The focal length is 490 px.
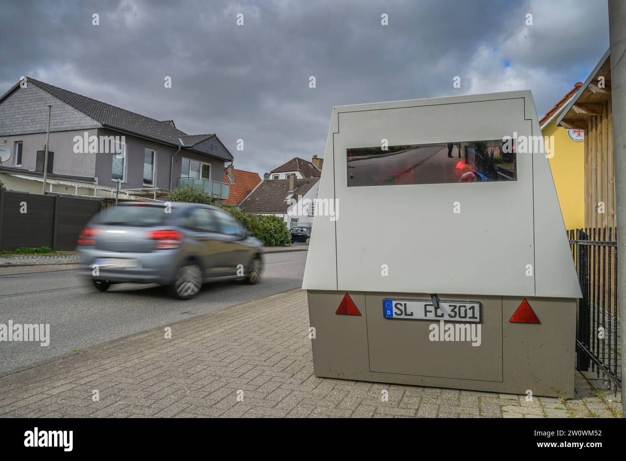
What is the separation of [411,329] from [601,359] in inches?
69.9

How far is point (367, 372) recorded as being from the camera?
13.0 feet

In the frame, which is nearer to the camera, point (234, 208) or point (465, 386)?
point (465, 386)

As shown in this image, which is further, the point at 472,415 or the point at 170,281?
the point at 170,281

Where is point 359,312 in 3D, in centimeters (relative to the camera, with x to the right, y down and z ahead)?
(36, 64, 387)

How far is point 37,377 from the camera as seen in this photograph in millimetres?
4254

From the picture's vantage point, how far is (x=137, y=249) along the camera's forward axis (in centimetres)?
846

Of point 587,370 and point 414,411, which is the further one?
point 587,370

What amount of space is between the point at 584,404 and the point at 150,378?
336 cm

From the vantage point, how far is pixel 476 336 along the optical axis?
11.9ft

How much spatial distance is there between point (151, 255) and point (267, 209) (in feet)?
159

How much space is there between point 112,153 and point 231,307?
77.9 feet

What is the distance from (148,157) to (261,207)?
2621 centimetres

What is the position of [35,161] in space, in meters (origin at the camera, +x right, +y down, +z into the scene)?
(-16.50, -4.09, 29.44)

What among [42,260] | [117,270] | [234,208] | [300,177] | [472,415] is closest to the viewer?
[472,415]

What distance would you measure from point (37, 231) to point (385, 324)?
62.3 feet

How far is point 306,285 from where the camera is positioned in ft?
12.9

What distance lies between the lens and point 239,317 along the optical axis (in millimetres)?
7230

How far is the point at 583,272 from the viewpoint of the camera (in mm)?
4430

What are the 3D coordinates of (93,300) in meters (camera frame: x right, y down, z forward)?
(-3.84, 1.22, 8.63)

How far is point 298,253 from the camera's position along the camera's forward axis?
2786 centimetres

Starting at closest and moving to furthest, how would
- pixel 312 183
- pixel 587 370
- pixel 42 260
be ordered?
pixel 587 370 → pixel 42 260 → pixel 312 183

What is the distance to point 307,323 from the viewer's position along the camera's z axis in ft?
22.3
